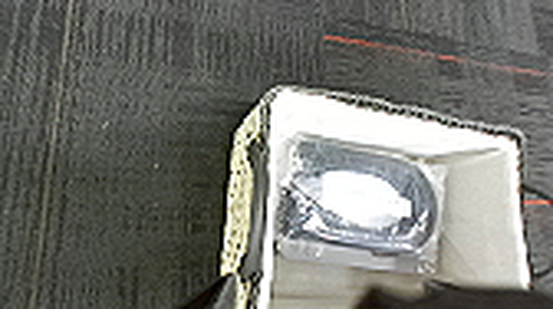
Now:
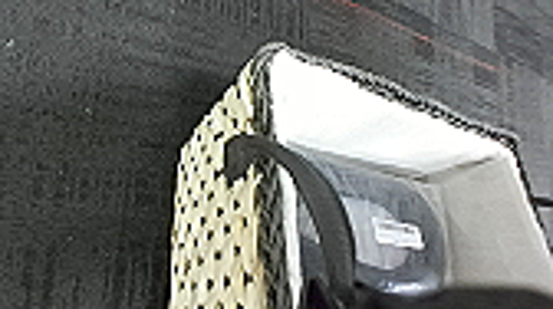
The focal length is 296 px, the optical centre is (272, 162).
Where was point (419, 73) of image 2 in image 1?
[446, 92]
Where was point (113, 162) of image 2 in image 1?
[175, 201]
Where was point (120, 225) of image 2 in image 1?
[181, 249]
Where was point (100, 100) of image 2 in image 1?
[164, 156]
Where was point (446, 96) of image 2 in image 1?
[481, 109]
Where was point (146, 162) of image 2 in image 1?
[198, 199]
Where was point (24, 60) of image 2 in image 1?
[113, 135]
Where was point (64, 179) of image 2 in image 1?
[141, 215]
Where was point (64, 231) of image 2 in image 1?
[143, 254]
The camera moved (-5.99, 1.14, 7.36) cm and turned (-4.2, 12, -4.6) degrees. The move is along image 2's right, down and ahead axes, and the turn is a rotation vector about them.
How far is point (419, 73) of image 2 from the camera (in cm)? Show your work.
Match in image 1: (446, 92)
Lens distortion: small
Corrected for the turn = (446, 92) rotated by (4.2, -12, 4.6) degrees = (378, 87)
Shift in x = 378 - 419 = -41 px
Pixels from centre = 378 - 272 = 106 px
Depth = (focal length * move right - pixels from centre * move ahead) / shift = (296 * (-5.99) - 106 * 7.36) / (-41) = (-1773.04 - 780.16) / (-41) = -2553.2 / (-41) = 62.3 cm
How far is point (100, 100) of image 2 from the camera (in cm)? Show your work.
Match in image 1: (164, 156)
Lens distortion: small
Corrected for the turn = (164, 156) rotated by (4.2, -12, 4.6) degrees = (88, 120)
Shift in y = 120 - 100 = 20 px
Pixels from centre = 120 - 162 = -42 px
Depth = (focal length * move down - pixels from centre * move ahead) / shift = (296 * 1.14 - (-42) * 7.36) / 20 = (337.44 - (-309.12)) / 20 = 646.56 / 20 = 32.3 cm
